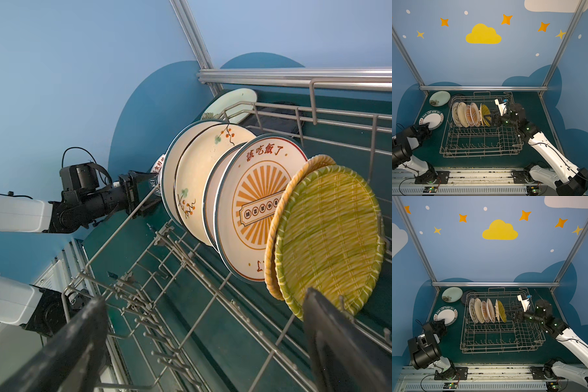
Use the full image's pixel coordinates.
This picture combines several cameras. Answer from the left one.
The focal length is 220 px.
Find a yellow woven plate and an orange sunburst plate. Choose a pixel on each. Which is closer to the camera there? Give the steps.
Yellow woven plate: at (328, 237), depth ≈ 27.5 cm
Orange sunburst plate: at (256, 203), depth ≈ 31.7 cm
Comparison: 27.5 < 31.7
Closer to the camera: yellow woven plate
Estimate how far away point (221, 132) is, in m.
0.370
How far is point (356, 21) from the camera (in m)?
0.425
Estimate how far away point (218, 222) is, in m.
0.270
